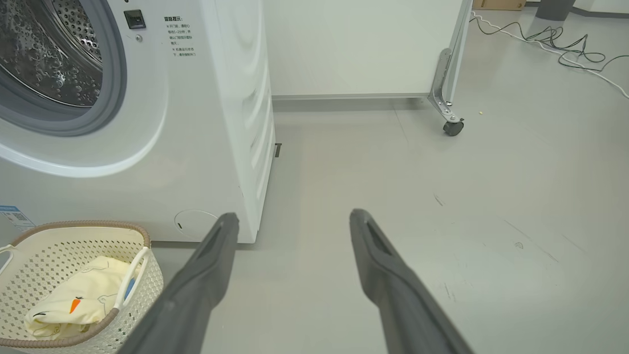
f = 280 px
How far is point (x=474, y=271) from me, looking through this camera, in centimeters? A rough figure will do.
It's about 58 centimeters away.
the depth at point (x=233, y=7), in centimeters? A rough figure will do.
42 centimeters from the camera.
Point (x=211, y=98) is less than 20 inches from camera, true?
yes
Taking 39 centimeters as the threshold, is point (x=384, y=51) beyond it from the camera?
yes
